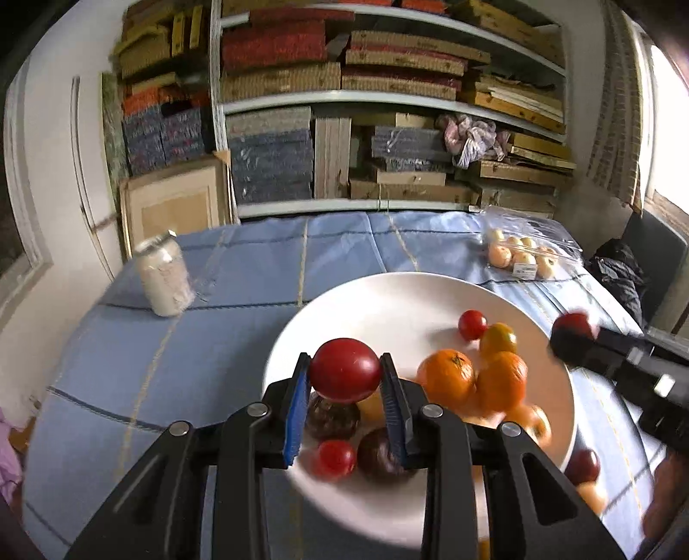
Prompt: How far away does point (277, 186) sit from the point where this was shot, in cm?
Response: Maybe 116.2 centimeters.

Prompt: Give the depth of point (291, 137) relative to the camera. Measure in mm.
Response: Roughly 1029 millimeters from the viewpoint.

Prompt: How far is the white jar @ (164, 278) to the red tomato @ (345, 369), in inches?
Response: Around 10.2 inches.

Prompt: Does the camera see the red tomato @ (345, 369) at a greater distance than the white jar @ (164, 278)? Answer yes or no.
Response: no

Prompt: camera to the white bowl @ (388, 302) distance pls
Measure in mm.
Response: The depth is 274 millimeters.

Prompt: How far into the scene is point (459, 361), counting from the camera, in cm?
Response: Roughly 17.5 centimeters from the viewpoint.

